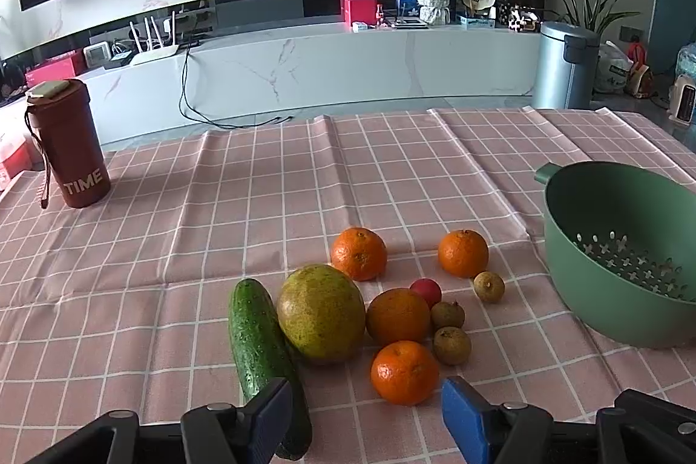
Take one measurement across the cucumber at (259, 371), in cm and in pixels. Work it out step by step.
True span ≈ 4.0 cm
Opposite edges: (238, 377), (296, 363)
Span in the image = √((296 − 238)² + (377 − 363)²) = 60 px
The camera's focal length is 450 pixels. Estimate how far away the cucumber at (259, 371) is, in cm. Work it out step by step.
Depth = focal length × true span / span in the image = 450 × 4.0 / 60 = 30.0 cm
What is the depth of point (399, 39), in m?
1.616
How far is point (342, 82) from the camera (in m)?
1.696
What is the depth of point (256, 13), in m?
1.686
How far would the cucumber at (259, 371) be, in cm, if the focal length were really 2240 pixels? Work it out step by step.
Depth = focal length × true span / span in the image = 2240 × 4.0 / 60 = 149.3 cm
